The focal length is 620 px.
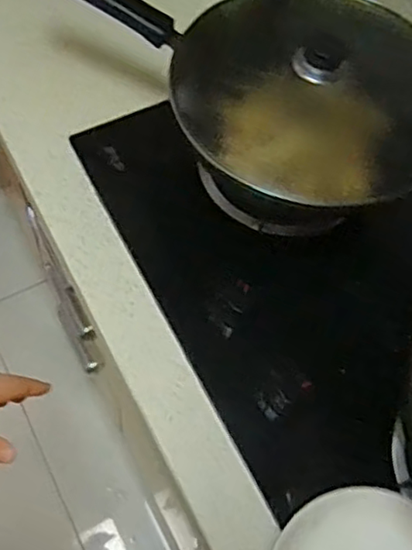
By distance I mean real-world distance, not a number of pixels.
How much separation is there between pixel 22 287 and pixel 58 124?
883 mm

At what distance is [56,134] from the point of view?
80.7cm

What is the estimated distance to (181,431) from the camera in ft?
2.185

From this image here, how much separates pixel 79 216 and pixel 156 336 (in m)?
0.184

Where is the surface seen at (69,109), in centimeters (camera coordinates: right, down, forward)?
(-19.6, -23.4, 86.8)

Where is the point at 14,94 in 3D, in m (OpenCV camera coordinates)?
(-0.270, -0.252, 0.850)

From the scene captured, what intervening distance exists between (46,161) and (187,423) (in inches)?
14.85

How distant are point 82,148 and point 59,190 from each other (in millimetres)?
64

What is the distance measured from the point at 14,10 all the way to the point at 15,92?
18.7cm

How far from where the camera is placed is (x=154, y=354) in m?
0.685

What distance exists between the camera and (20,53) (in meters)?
0.916

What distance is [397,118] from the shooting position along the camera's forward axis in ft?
2.214

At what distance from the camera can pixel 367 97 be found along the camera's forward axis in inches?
27.19

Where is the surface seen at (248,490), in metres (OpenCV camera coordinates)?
(0.042, 0.224, 0.640)

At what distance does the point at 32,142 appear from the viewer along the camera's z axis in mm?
792

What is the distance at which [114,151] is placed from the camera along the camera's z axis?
0.785 metres

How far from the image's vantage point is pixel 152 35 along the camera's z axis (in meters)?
0.707
